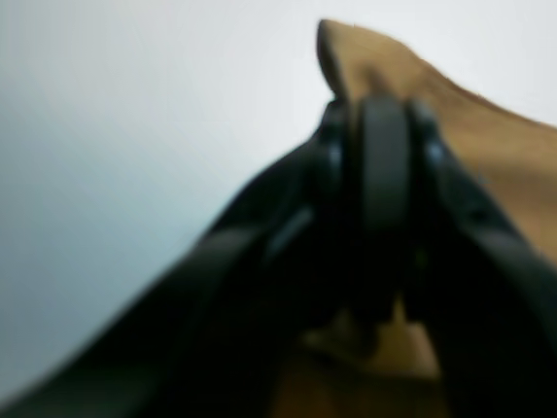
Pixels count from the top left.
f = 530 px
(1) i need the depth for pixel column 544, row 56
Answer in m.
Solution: 0.214 m
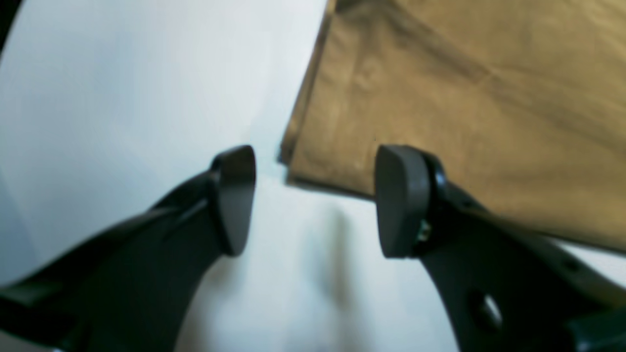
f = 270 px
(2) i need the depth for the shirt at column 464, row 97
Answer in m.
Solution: 0.176 m
